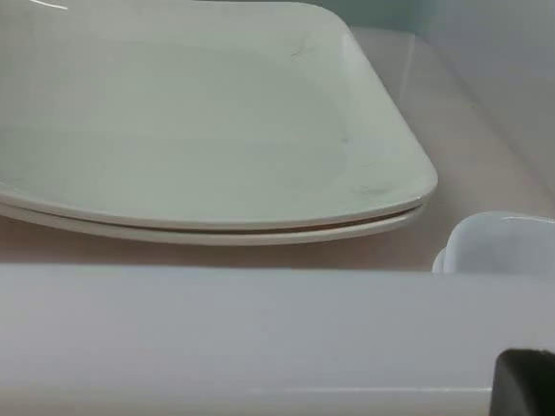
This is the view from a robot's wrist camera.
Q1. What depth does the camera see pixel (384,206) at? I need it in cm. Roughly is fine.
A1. I'd say 39 cm.

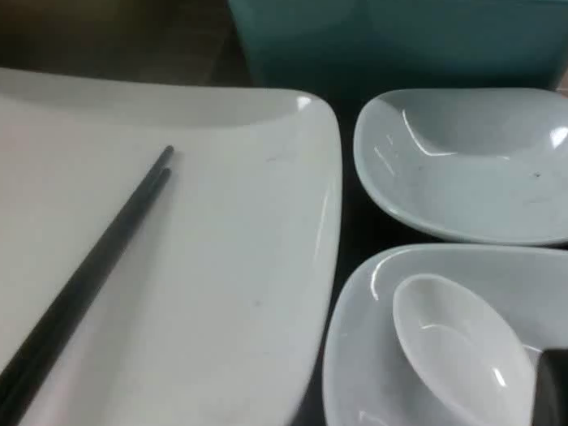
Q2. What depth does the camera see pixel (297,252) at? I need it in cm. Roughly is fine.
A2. I'd say 33 cm.

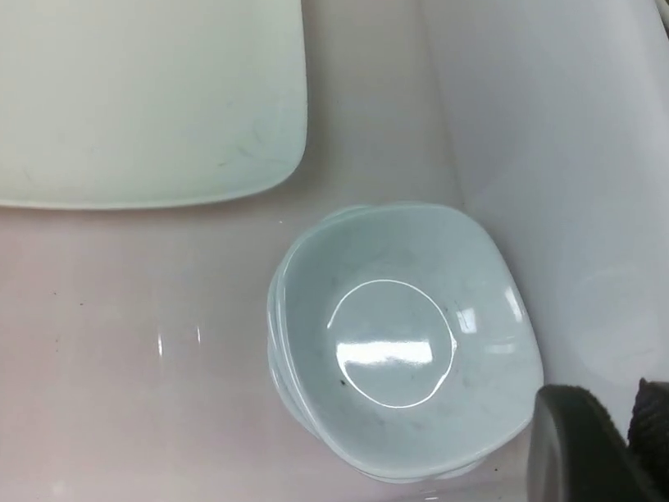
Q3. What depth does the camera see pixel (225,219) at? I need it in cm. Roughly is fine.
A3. I'd say 39 cm.

